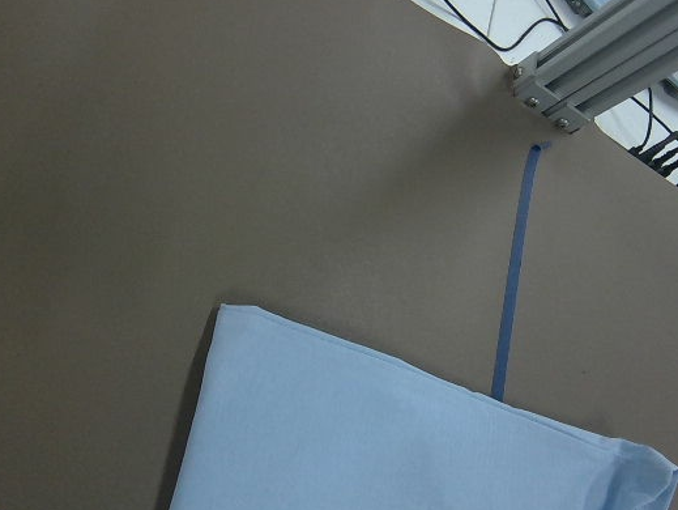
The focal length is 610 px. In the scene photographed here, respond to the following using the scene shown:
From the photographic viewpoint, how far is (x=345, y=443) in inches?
12.84

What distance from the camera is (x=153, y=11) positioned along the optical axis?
0.34m

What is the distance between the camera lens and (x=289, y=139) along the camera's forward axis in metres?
0.36

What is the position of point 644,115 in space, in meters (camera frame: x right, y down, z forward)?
(0.365, -0.166, 0.734)

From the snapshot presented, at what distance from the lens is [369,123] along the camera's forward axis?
15.73 inches

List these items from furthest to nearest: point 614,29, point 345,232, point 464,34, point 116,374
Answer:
point 464,34 > point 614,29 > point 345,232 > point 116,374

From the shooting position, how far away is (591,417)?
0.42 metres

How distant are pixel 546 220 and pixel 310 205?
19.8 cm

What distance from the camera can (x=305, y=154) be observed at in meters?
0.37

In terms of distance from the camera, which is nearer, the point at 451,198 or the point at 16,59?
the point at 16,59

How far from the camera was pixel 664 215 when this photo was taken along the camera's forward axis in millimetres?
538

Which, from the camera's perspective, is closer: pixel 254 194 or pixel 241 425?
pixel 241 425

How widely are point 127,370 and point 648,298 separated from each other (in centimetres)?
40.5

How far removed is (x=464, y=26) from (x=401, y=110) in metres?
0.29

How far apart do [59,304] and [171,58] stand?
153 millimetres

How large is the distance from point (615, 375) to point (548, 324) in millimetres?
70

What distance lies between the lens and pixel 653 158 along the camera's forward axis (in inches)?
25.66

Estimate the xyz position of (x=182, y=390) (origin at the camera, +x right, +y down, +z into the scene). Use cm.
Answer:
(-7.6, 6.5, 29.2)

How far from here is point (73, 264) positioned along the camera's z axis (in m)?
0.28

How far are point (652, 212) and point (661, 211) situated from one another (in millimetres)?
14

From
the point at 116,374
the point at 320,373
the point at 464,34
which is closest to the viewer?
the point at 116,374

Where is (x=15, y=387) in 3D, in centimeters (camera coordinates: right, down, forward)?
(-13.9, 5.7, 25.7)

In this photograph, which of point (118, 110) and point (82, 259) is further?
point (118, 110)
